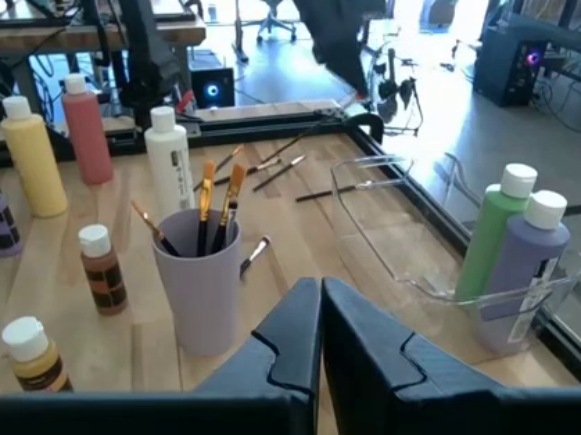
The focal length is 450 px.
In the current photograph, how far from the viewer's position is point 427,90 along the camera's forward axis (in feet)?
11.609

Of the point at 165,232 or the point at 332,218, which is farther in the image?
the point at 332,218

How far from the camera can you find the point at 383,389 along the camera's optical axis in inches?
2.44

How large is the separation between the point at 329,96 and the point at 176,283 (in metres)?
3.056

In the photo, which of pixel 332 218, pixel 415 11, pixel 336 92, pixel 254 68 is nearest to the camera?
pixel 332 218

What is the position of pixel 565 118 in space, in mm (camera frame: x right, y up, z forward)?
(1911, 690, 3138)

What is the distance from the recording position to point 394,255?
22.49 inches

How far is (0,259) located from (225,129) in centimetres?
45.2

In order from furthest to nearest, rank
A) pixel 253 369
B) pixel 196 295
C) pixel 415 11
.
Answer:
pixel 415 11 → pixel 196 295 → pixel 253 369

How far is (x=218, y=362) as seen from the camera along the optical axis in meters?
0.429

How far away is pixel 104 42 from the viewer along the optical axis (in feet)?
4.923

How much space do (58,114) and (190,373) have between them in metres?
1.681

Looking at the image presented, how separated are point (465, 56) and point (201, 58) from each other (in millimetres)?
2780

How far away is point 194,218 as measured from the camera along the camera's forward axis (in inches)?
16.34

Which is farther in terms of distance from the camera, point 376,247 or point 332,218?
point 332,218

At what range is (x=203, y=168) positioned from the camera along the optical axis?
755 mm

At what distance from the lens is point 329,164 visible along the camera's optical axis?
0.772 meters

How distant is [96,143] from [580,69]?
346.7 cm

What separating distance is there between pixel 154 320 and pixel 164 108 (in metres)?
0.245

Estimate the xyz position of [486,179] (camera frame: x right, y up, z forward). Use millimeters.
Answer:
(1047, 204, 2416)

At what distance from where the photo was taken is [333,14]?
584mm

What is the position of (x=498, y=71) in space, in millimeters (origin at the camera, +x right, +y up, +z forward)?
(1487, 1046, 3230)

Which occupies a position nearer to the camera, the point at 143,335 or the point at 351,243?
the point at 143,335
